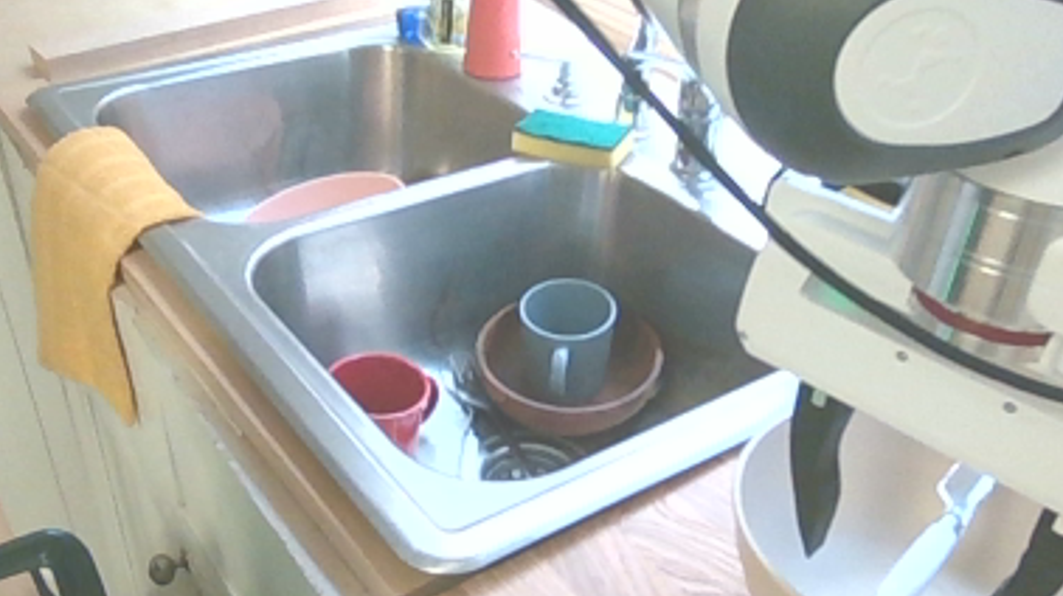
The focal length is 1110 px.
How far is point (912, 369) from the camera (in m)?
0.439
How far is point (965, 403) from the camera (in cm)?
42.8
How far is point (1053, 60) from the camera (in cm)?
30.5
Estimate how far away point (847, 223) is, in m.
0.438
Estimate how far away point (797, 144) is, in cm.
32.3
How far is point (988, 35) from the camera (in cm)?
29.7
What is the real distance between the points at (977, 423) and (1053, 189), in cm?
11.0
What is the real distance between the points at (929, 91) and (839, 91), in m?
0.025
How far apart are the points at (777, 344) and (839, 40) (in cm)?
20.4
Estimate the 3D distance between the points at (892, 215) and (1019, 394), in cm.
8.3
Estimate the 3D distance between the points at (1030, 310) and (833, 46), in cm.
13.5
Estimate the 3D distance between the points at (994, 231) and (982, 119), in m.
0.067
